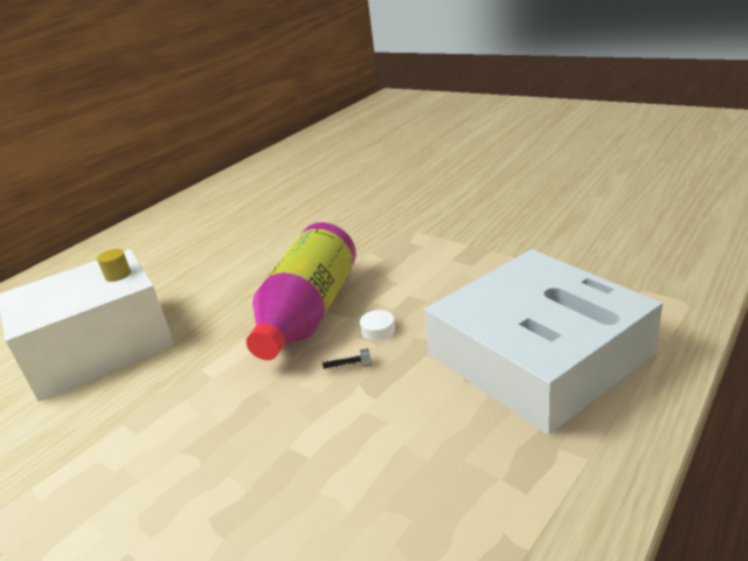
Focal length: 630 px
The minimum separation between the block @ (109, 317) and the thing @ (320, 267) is 9 cm.
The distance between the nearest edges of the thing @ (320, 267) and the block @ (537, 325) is 10 cm.
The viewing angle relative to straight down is 59°.
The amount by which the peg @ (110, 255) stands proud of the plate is 2 cm.
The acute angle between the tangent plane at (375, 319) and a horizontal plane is 0°.
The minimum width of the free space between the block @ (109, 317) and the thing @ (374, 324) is 18 cm.
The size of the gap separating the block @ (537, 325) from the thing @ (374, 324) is 5 cm.
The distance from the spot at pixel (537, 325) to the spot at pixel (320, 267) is 21 cm.
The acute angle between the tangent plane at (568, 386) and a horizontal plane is 90°.
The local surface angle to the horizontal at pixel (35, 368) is 90°.
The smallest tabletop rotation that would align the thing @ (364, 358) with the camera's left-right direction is 8°.
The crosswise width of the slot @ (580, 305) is 2 cm.
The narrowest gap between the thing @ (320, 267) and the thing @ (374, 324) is 3 cm.
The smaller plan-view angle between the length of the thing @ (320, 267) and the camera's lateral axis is 74°.
